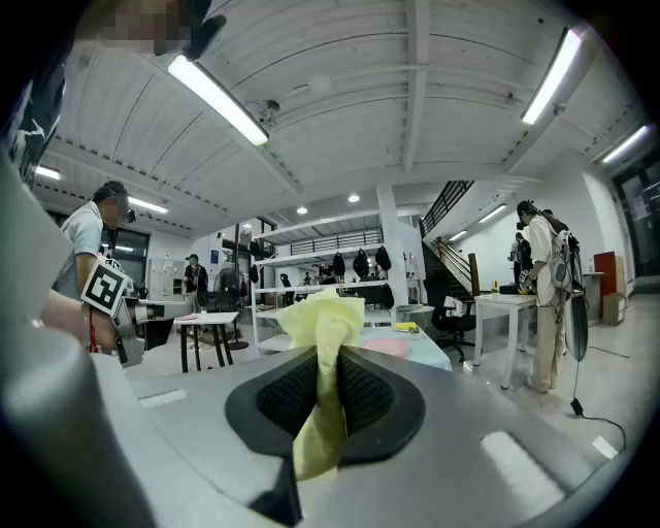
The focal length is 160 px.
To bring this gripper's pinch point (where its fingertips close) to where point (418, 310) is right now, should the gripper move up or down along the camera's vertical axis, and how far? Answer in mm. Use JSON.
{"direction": "down", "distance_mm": 421}

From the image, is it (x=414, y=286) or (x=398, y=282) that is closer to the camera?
(x=398, y=282)

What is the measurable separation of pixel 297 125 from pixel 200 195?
2307 mm

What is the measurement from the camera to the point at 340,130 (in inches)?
62.73

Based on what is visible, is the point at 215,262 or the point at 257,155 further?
the point at 215,262

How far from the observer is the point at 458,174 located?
1974 millimetres

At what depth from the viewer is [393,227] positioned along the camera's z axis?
203.9cm

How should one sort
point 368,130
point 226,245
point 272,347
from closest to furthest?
1. point 368,130
2. point 272,347
3. point 226,245

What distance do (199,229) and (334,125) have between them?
13.895 feet

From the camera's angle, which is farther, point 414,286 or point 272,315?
point 414,286

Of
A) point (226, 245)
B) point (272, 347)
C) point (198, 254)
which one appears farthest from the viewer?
point (226, 245)

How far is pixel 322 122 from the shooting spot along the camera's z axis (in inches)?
57.19

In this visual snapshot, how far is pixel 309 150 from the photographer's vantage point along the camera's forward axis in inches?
74.05

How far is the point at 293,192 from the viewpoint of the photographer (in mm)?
2555

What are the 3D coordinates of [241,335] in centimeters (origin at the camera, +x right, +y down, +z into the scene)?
(-188.0, 148.1, 292.6)

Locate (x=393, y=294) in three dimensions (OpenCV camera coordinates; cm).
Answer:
(70.3, 30.6, 162.9)

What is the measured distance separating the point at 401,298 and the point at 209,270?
532.5 centimetres

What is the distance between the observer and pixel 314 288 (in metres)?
1.920

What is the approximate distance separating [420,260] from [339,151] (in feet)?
10.736

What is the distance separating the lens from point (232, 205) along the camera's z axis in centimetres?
293.9

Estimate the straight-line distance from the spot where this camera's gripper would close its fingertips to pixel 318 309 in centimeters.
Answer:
2.3

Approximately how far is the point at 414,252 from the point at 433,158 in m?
2.421

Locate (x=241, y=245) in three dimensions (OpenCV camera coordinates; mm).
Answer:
(-3558, -843, 5808)

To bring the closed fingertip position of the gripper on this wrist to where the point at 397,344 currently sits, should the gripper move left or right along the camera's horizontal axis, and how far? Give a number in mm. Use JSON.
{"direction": "right", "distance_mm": 363}

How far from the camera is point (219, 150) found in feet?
5.002

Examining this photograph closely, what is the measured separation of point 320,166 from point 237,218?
2.196 metres

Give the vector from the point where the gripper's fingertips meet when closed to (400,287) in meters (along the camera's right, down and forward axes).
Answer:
(0.906, 0.207, 1.753)
